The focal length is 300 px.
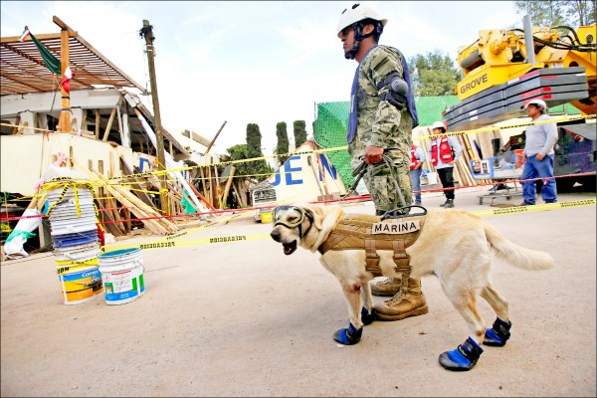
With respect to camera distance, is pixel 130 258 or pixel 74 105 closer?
pixel 130 258

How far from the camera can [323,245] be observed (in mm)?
2012

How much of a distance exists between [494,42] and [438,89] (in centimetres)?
2689

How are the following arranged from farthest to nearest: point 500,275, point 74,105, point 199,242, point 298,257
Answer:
point 74,105 → point 298,257 → point 199,242 → point 500,275

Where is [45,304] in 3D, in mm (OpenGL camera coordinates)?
(-2764, -1157, -3311)

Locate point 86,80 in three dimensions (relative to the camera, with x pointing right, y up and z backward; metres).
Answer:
(-8.25, 4.62, -11.77)

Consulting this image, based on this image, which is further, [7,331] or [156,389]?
[156,389]

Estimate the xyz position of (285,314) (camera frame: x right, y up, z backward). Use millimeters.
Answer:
(-113, -973, -2545)

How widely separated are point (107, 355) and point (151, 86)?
11.7 meters

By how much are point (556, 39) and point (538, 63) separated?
1.54 feet

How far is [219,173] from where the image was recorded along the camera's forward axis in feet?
64.8

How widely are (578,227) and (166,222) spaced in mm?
9322

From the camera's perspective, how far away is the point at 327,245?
1.99 meters

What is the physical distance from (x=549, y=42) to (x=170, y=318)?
284 inches

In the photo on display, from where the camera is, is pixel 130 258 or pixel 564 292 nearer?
pixel 564 292

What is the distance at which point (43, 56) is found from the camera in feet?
28.1

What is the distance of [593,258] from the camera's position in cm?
296

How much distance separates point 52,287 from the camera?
4.04m

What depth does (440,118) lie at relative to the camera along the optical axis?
57.4ft

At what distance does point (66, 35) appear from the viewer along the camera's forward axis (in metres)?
8.17

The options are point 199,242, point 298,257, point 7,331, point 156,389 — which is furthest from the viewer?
point 298,257

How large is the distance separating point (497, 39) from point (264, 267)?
592 cm

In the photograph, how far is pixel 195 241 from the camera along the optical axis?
3.51 metres
